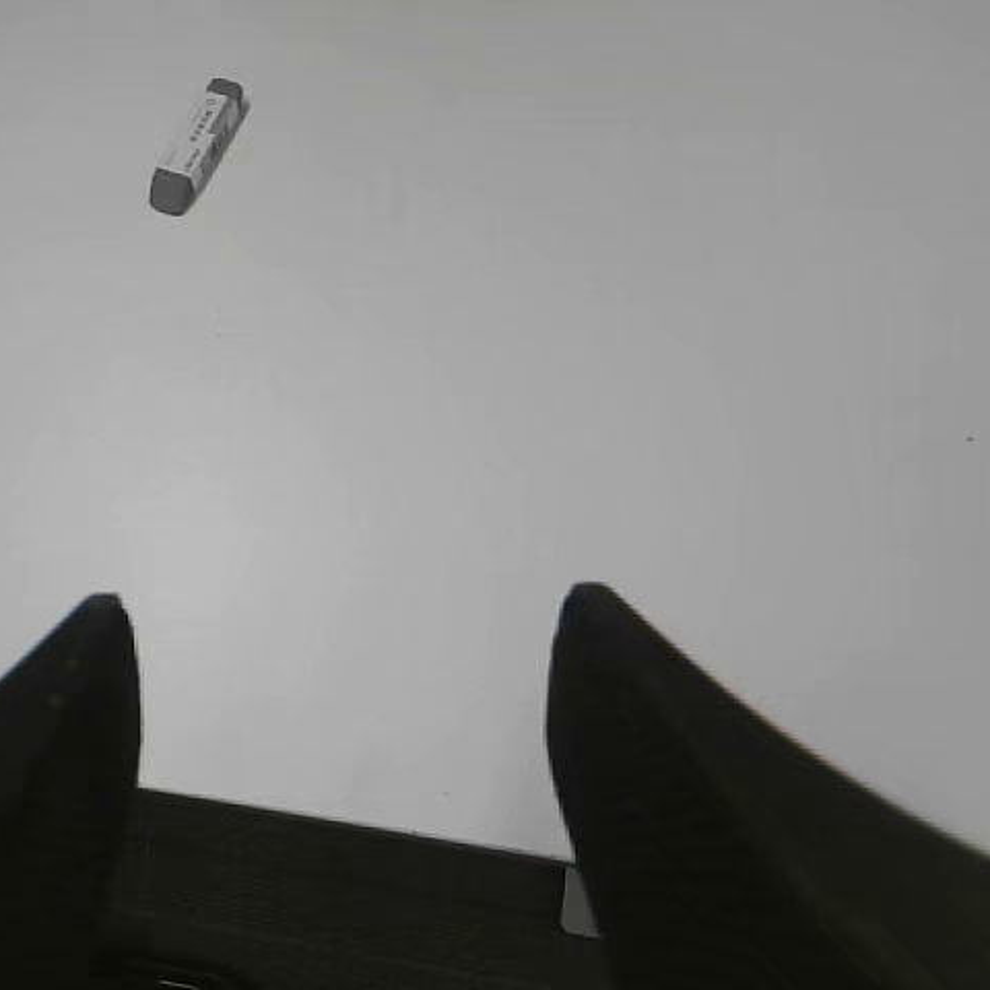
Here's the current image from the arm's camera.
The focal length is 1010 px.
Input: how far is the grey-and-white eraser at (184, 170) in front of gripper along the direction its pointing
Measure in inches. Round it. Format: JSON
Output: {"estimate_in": 12}
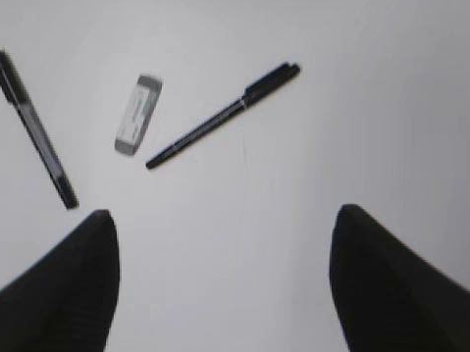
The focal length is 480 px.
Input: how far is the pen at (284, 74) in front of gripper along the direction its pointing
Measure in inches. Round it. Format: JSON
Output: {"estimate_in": 9}
